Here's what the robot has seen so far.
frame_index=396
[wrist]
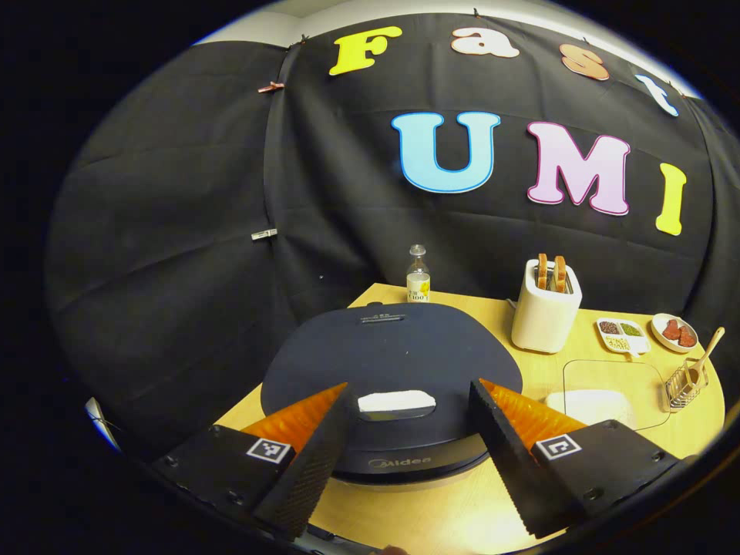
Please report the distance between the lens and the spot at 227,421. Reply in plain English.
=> The distance between the camera and the spot at 227,421 comes out to 31.5 centimetres.
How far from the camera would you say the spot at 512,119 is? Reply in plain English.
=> From the lens, the spot at 512,119 is about 48.7 centimetres away.
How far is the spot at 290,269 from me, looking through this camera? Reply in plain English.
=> Relative to the camera, the spot at 290,269 sits at a depth of 90.3 centimetres.
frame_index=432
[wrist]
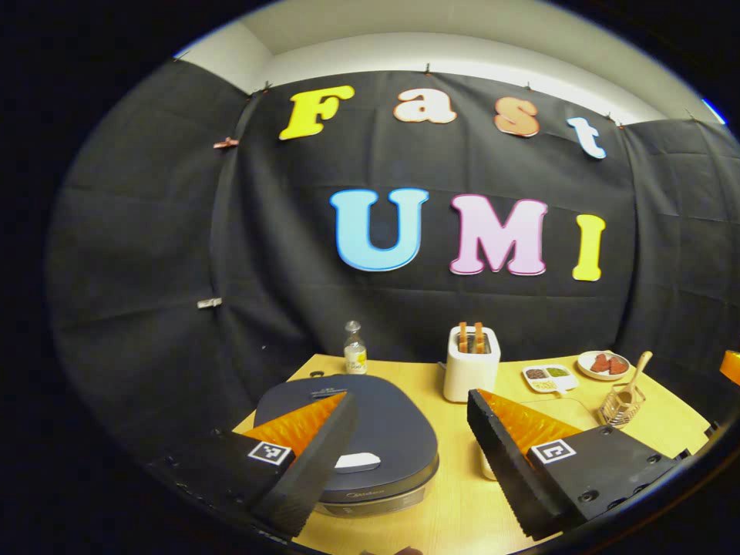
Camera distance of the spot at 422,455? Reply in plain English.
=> The picture puts the spot at 422,455 at a depth of 21.2 centimetres.
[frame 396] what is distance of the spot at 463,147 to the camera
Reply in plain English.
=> The depth of the spot at 463,147 is 59.2 centimetres.
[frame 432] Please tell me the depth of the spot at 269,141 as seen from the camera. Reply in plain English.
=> The camera is separated from the spot at 269,141 by 84.1 centimetres.
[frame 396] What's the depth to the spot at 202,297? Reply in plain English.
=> The distance from the camera to the spot at 202,297 is 65.1 centimetres.
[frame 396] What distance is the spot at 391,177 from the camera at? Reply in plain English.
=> Along the camera's viewing axis, the spot at 391,177 is 72.2 centimetres out.
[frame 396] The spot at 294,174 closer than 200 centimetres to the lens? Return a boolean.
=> true
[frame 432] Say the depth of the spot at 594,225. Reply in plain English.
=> The camera sees the spot at 594,225 at a depth of 63.0 centimetres.
